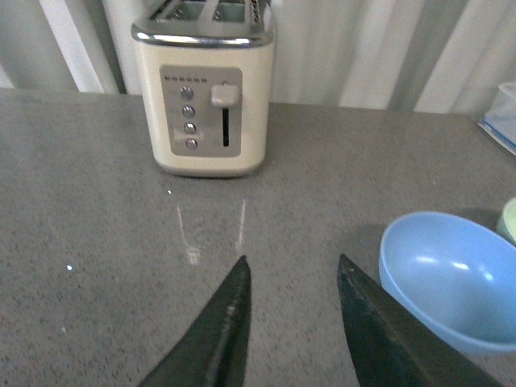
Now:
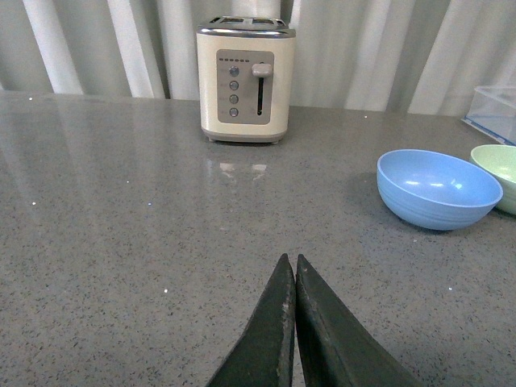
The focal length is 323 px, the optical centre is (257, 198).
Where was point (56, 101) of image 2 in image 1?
out of view
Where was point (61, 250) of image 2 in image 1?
out of view
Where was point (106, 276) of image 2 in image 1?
out of view
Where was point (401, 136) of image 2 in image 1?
[406, 153]
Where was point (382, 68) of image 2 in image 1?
[387, 59]
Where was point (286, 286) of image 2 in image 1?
on the gripper
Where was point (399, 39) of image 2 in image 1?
[410, 21]
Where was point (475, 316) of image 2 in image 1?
out of view
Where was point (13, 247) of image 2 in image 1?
out of view
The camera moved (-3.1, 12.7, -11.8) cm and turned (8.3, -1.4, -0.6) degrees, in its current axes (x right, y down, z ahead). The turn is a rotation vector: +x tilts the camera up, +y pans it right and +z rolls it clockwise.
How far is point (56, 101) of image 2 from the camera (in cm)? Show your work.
In image 1: out of view, so can't triangulate
Estimated depth ≈ 73.5 cm
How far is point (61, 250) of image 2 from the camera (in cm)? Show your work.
In image 1: out of view, so can't triangulate
Estimated depth ≈ 31.8 cm
